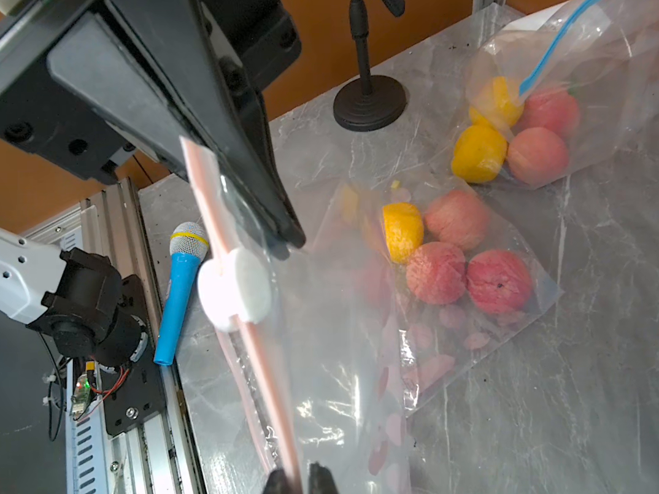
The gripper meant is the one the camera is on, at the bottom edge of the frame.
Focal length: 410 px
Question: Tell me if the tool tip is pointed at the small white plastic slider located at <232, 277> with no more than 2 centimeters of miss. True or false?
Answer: False

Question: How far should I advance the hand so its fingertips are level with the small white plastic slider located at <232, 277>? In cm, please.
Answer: 1.3 centimeters

